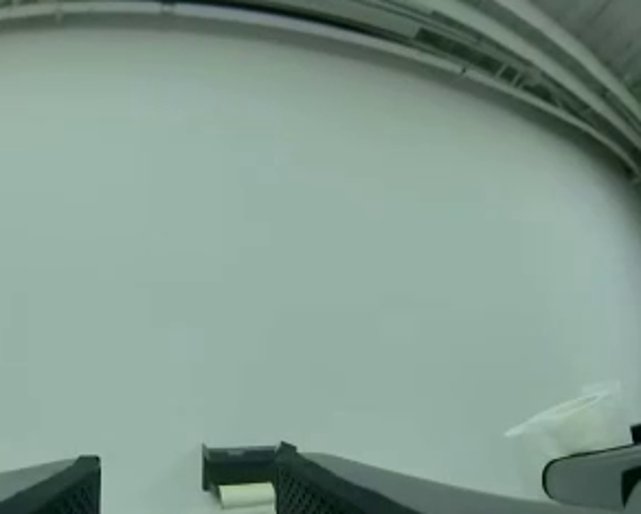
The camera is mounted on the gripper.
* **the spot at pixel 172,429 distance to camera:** 564 mm
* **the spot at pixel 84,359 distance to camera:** 528 mm
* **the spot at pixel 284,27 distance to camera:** 1196 mm
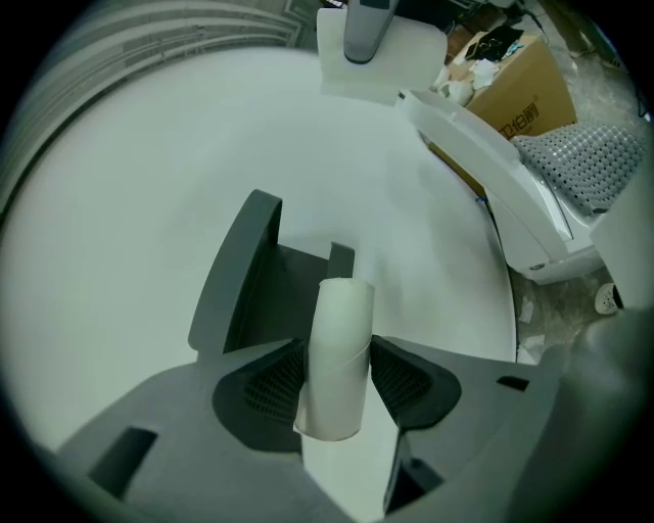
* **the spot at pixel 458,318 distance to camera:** 268 mm
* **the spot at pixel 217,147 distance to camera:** 183 mm
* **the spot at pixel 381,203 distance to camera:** 272 mm
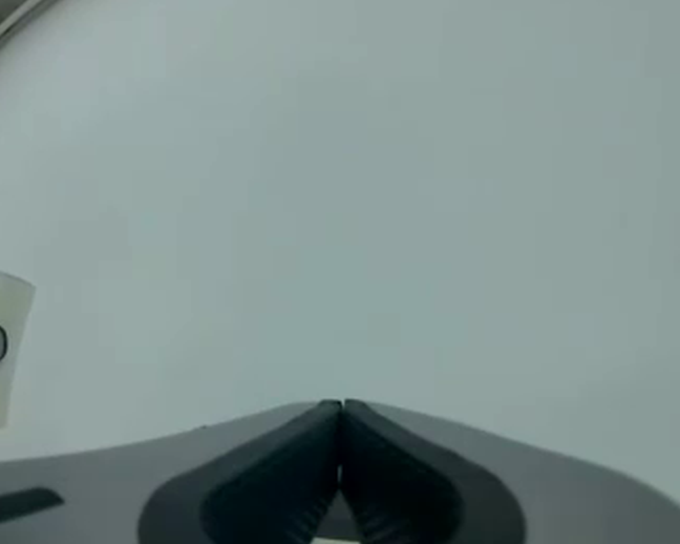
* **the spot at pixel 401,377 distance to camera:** 258 mm
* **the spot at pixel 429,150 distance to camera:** 288 mm
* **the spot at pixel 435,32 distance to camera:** 322 mm
